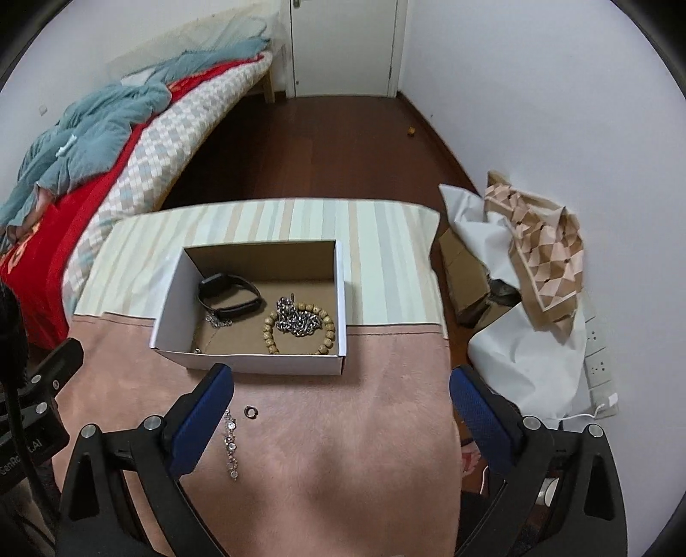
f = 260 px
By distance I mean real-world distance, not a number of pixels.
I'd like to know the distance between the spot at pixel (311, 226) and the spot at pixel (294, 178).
About 900 mm, straight-line.
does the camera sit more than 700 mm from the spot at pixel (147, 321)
No
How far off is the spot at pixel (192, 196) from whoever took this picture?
Estimated at 1079 mm.
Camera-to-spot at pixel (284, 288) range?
313 mm from the camera.
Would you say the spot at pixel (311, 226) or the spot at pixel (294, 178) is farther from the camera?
The spot at pixel (294, 178).
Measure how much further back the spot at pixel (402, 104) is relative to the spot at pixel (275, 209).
1372 mm farther.
